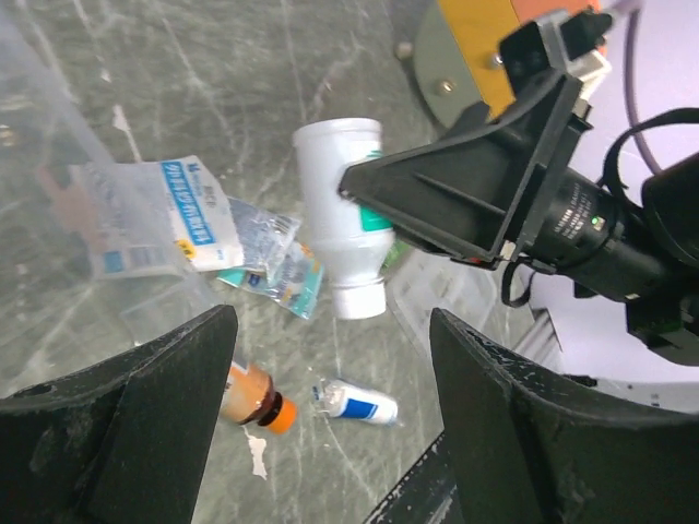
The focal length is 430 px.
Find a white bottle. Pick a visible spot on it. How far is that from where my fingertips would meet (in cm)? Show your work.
Where the fingertips would meet: pixel (351, 318), depth ≈ 14.9 cm
White bottle: pixel (353, 239), depth ≈ 20.8 cm
Forward = object depth − fingertip depth = 20.8 − 14.9 = 5.9 cm
Right of the fingertips ≈ 0.1 cm
Down from the fingertips ≈ -3.1 cm
Total distance = √(forward² + right² + down²) = √(5.9² + 0.1² + (-3.1)²) = 6.7 cm
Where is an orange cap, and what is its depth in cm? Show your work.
Position in the image: (285, 417)
Opposite edges: (274, 433), (293, 402)
Size in the image = √((293 − 274)² + (433 − 402)²) = 36 px
Actual size ≈ 2.8 cm
Distance from the camera = focal length × actual size / size in the image = 430 × 2.8 / 36 = 33.4 cm
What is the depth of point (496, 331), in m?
0.683
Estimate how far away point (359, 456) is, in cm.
43.3
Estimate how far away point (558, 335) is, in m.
0.834
